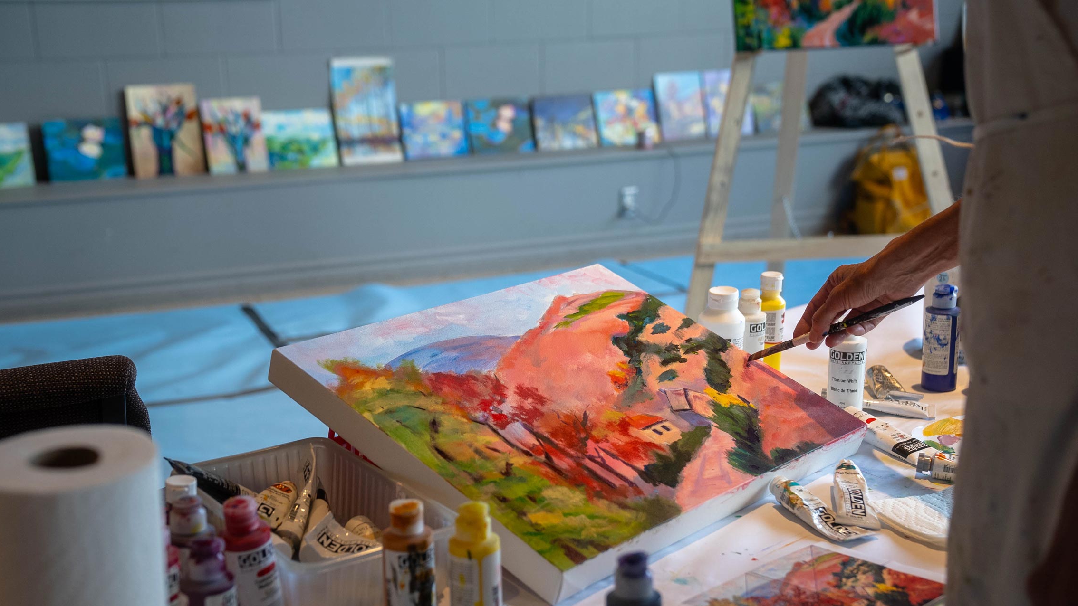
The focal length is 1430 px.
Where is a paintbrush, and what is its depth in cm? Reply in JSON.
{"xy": [839, 326], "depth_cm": 166.5}
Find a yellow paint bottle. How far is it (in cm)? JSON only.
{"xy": [476, 588], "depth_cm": 121.2}
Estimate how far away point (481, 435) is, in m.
1.45
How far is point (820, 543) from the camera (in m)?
1.43
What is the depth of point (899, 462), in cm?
162.1
